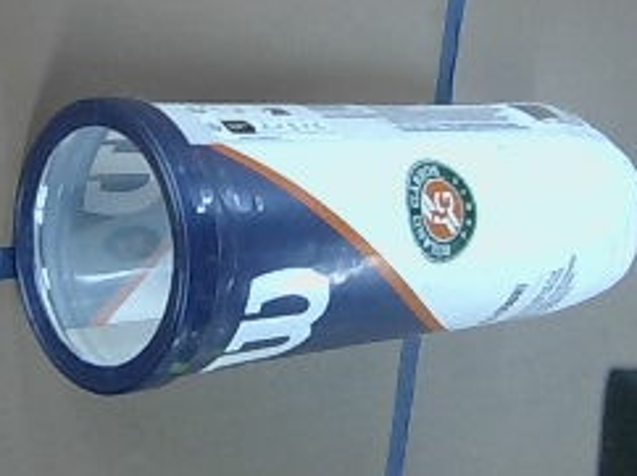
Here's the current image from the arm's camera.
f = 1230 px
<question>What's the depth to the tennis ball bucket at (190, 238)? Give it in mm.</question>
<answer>Looks like 295 mm.</answer>
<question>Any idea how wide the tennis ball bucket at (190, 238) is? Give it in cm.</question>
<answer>Something like 6.8 cm.</answer>
